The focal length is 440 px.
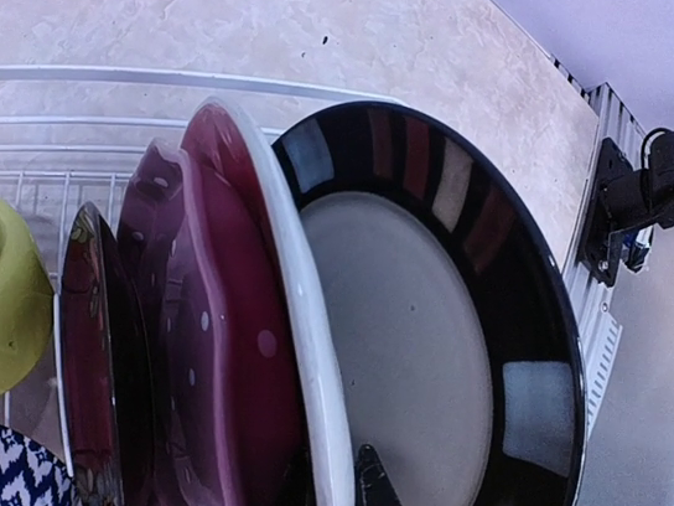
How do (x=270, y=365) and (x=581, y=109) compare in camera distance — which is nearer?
(x=270, y=365)

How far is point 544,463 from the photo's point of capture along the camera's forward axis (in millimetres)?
89

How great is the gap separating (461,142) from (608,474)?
0.499 meters

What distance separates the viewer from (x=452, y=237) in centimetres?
12.5

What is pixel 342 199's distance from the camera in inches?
6.69

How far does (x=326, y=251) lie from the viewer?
179 millimetres

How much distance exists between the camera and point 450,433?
122mm

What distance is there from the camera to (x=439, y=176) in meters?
0.125

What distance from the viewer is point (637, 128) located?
55.5cm

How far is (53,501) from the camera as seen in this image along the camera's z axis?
14.2 centimetres

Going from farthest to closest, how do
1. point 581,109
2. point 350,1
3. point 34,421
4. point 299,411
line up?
point 581,109 > point 350,1 > point 34,421 > point 299,411

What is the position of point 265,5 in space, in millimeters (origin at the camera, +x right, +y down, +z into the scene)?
(-60, -209, 327)

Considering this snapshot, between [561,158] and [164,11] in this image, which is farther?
[561,158]

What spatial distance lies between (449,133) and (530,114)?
0.389 meters

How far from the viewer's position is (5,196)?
22.6 centimetres

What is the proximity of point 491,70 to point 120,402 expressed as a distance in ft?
1.495

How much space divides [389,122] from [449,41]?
1.105ft

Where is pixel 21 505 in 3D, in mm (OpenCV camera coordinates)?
(-127, 103, 124)

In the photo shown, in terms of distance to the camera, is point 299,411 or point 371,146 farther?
point 371,146

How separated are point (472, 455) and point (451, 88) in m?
0.360

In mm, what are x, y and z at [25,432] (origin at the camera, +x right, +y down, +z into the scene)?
(-192, 112, 207)

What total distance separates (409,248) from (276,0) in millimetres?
296

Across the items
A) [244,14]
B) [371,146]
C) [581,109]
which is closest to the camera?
[371,146]
